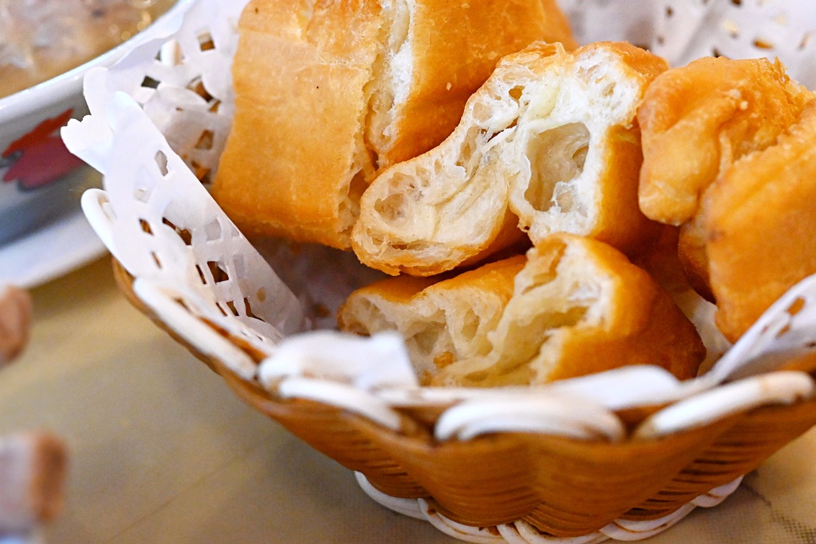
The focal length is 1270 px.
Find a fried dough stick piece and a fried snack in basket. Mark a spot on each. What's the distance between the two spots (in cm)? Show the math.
Fried dough stick piece: pixel (374, 70), depth ~ 30.6 cm
Fried snack in basket: pixel (534, 320), depth ~ 27.0 cm
Difference in the image plane ~ 6.8 cm
Depth difference = 30.6 - 27.0 = 3.6 cm
Distance = sqrt(difference in the image plane**2 + depth difference**2) = sqrt(6.8**2 + 3.6**2) = 7.7 cm
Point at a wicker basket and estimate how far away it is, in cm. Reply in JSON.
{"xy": [547, 459], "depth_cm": 23.4}
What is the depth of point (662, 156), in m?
0.259
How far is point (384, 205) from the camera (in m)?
0.300
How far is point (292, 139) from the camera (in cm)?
30.7
